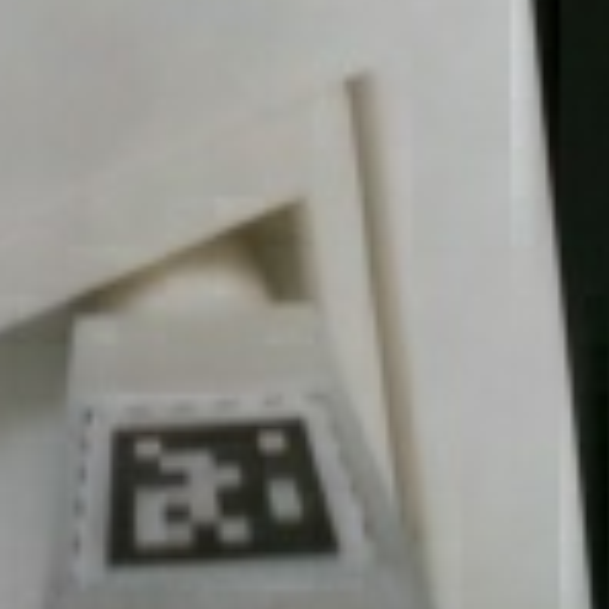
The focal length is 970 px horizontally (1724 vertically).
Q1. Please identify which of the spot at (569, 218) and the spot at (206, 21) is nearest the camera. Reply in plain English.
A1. Of the spot at (206, 21) and the spot at (569, 218), the one nearer the lens is the spot at (206, 21).

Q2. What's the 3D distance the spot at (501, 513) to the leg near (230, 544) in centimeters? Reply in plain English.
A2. The spot at (501, 513) and the leg near (230, 544) are 6.4 centimetres apart.

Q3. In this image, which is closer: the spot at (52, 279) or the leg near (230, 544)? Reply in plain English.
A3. Comparing the spot at (52, 279) and the leg near (230, 544), the smaller distance from the camera belongs to the leg near (230, 544).

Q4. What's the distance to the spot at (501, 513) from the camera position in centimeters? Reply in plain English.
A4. The spot at (501, 513) appears at a camera distance of 13.0 centimetres.

